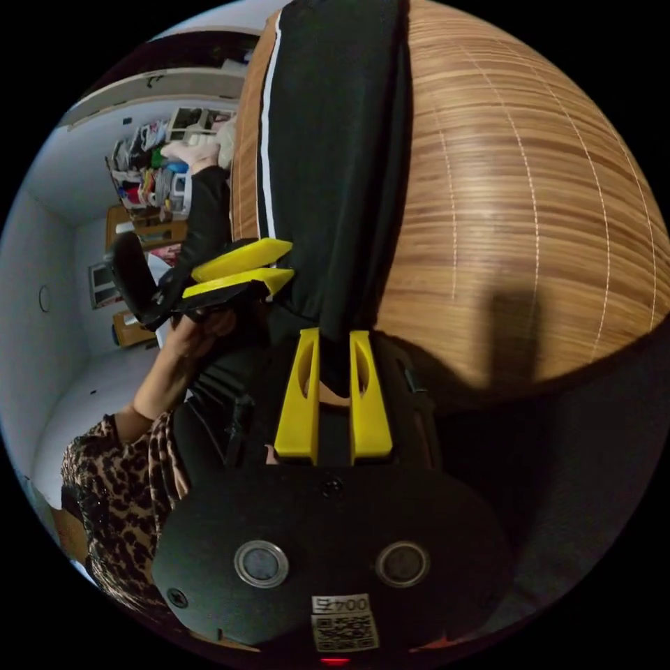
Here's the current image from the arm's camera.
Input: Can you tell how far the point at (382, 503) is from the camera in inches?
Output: 1.6 in
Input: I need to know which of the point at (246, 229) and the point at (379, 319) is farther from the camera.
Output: The point at (246, 229)
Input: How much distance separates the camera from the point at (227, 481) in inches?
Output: 1.7 in
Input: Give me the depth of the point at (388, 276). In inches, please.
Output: 6.9 in
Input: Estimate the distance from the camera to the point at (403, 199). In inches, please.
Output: 5.4 in
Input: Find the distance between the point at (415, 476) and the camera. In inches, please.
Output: 1.9 in
